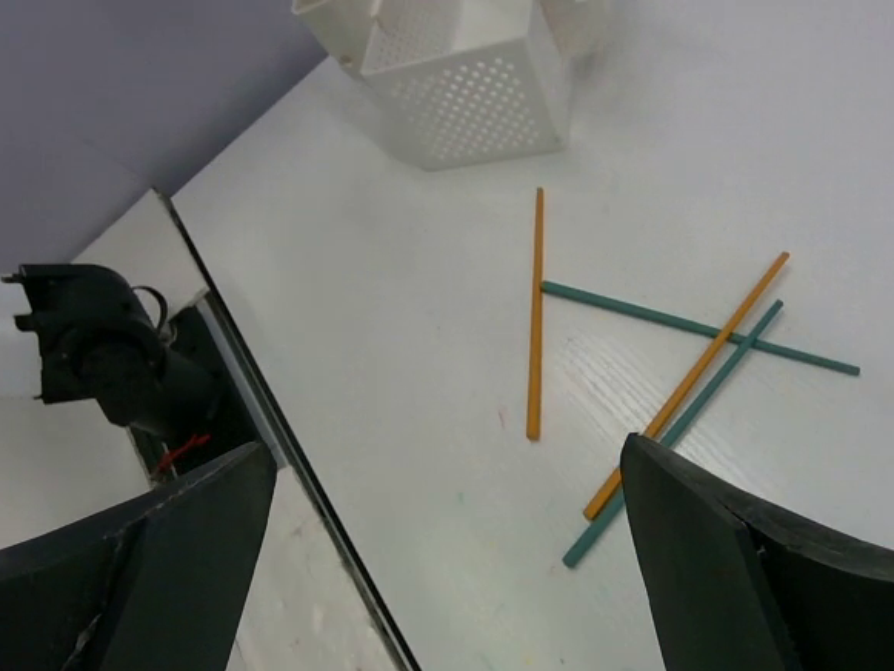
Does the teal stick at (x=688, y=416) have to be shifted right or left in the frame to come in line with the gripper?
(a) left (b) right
a

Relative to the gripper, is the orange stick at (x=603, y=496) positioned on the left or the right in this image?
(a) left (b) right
b

